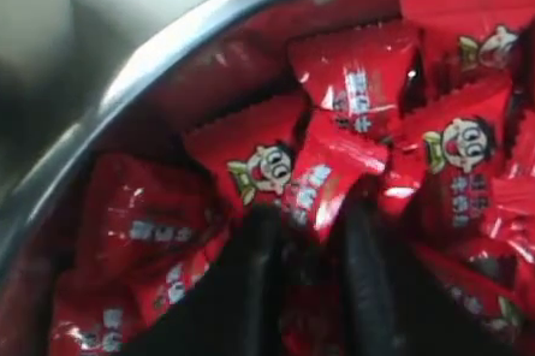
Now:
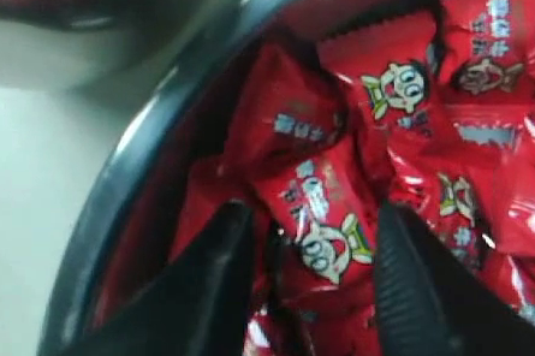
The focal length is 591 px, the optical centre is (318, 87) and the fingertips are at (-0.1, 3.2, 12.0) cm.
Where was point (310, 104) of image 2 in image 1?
[170, 204]
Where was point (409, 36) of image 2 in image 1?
[276, 117]
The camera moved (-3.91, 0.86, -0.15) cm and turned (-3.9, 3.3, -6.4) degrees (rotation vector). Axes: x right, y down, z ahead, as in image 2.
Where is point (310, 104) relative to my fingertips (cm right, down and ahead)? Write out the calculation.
Match in image 1: (170, 204)
Lens distortion: small
Without the rotation = (170, 204) rotated by (3.9, -3.3, 6.4) degrees = (125, 145)
Parallax in x = 125 − 310 = -185 px
Pixels from centre = 125 − 318 = -193 px
Depth = (focal length × move right − pixels from centre × move ahead) / parallax = (591 × (-3.91) − (-193) × (-0.15)) / (-185) = (-2310.81 − 28.95) / (-185) = -2339.76 / (-185) = 12.6 cm
Right of the camera = (x − centre x) × depth / focal length = (310 − 318) × 12.6 / 591 = -0.2 cm
Down from the camera = (y − centre y) × depth / focal length = (104 − 87) × 12.6 / 591 = 0.4 cm
Offset = (right, down, depth) − fingertips = (-0.2, 0.4, 12.6) − (-0.1, 3.2, 12.0) = (-0.1, -2.8, 0.6) cm
Between the fingers? no
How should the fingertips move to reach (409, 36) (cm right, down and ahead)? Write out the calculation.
Match in image 1: (276, 117)
Lens distortion: small
Without the rotation = (276, 117) rotated by (3.9, -3.3, 6.4) degrees = (241, 70)
Parallax in x = 241 − 409 = -168 px
Pixels from centre = 241 − 318 = -77 px
Depth = (focal length × move right − pixels from centre × move ahead) / parallax = (591 × (-3.91) − (-77) × (-0.15)) / (-168) = (-2310.81 − 11.55) / (-168) = -2322.36 / (-168) = 13.8 cm
Right of the camera = (x − centre x) × depth / focal length = (409 − 318) × 13.8 / 591 = 2.1 cm
Down from the camera = (y − centre y) × depth / focal length = (36 − 87) × 13.8 / 591 = -1.2 cm
Offset = (right, down, depth) − fingertips = (2.1, -1.2, 13.8) − (-0.1, 3.2, 12.0) = (2.2, -4.4, 1.8) cm
Between the fingers? no
